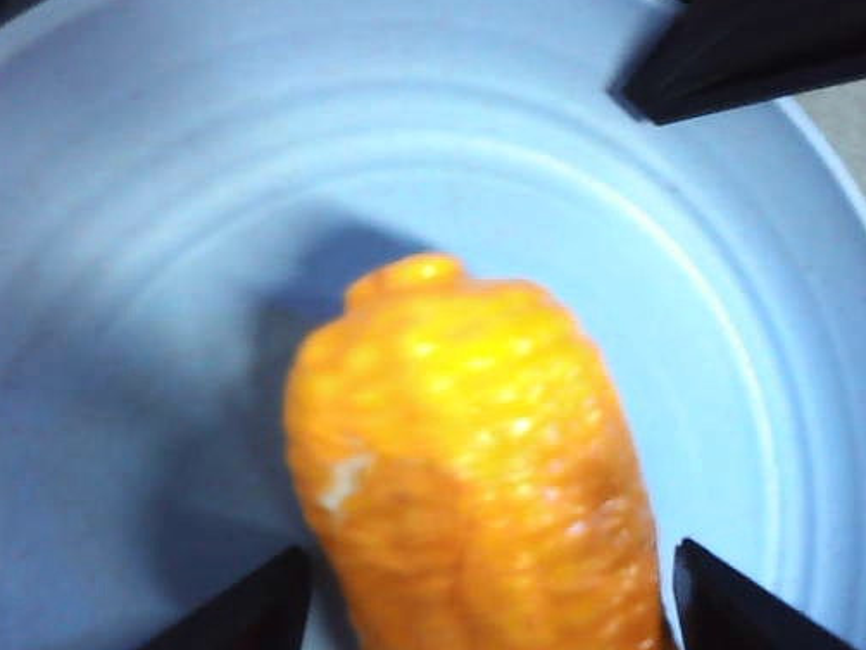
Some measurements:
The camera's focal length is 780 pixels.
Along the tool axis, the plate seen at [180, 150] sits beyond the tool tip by 22 millimetres.
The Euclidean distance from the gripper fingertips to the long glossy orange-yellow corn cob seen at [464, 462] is 29 millimetres.
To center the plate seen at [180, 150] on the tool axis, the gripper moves 50 millimetres to the left and 61 millimetres up.
